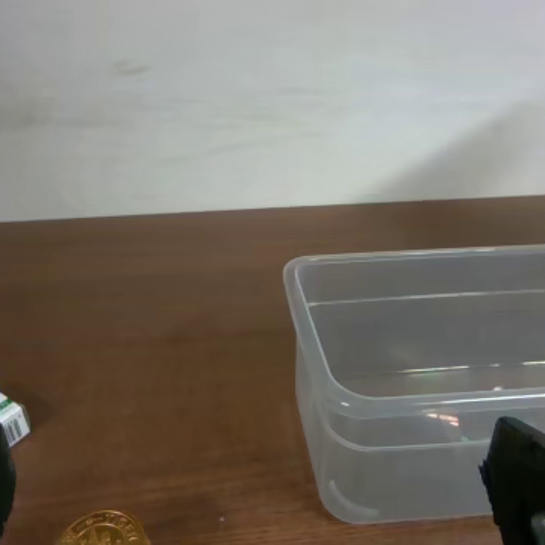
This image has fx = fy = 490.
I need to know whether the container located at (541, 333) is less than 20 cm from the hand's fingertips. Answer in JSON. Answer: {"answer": false}
